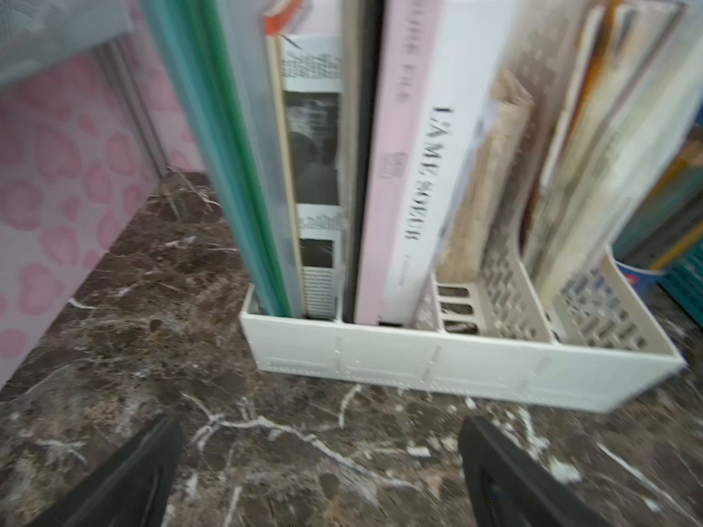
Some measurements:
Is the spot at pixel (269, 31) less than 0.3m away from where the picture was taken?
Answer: Yep
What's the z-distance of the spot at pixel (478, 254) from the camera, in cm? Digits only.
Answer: 34.9
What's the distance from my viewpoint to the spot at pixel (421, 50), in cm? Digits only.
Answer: 12.3
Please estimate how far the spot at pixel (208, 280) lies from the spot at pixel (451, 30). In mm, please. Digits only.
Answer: 356
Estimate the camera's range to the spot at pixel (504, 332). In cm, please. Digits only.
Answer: 31.4
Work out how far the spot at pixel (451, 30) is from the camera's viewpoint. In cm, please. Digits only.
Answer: 15.7
